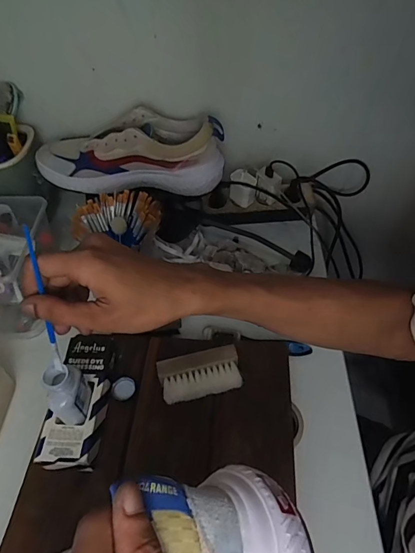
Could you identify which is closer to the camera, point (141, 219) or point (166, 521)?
point (166, 521)

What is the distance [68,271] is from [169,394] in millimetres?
216

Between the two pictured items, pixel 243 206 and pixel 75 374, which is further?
pixel 243 206

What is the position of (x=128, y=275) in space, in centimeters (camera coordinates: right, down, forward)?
(-6.1, -0.1, 30.2)

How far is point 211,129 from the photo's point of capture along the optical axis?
0.587 m

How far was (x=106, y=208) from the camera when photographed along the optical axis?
0.540 meters

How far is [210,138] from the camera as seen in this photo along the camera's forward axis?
596mm

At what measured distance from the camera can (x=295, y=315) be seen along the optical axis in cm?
36.5

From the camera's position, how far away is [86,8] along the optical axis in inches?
21.59

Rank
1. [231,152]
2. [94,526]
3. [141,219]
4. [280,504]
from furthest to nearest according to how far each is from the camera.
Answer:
[231,152] > [141,219] > [280,504] > [94,526]

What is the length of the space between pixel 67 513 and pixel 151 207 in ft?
1.201

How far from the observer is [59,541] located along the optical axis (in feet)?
1.269

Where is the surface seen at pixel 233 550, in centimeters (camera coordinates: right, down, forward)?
(1.4, 14.9, 21.1)

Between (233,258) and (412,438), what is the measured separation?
0.353 metres

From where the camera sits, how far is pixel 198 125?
61.2 cm

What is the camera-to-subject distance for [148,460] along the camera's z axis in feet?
1.430

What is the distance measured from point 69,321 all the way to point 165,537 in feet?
0.552

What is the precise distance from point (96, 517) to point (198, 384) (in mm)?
266

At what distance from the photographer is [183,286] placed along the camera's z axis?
1.055 feet

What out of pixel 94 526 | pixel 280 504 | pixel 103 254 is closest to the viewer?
pixel 94 526

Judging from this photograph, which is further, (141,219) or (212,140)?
(212,140)

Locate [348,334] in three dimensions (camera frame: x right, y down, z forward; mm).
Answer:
(140, 58, 386)

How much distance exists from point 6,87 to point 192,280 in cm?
50.0
